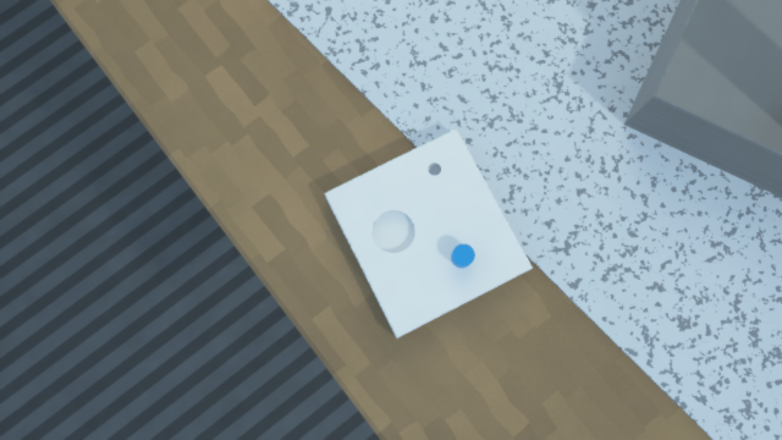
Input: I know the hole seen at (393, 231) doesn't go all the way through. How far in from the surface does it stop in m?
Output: 0.003
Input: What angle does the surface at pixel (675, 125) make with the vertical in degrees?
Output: 0
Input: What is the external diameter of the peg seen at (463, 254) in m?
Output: 0.009
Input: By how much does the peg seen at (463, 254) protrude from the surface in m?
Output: 0.008
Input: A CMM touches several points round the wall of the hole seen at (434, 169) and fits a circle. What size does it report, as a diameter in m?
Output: 0.005
